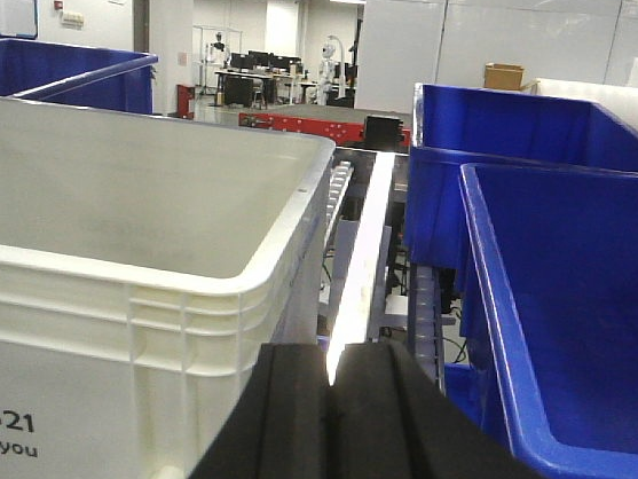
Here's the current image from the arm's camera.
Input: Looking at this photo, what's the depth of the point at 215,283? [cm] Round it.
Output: 27cm
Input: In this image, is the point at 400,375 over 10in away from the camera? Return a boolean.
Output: false
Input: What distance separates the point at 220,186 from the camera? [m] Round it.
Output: 0.53m
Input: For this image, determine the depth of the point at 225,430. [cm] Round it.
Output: 9cm
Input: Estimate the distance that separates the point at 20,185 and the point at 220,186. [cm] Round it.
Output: 21cm
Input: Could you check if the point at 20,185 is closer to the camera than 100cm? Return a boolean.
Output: true
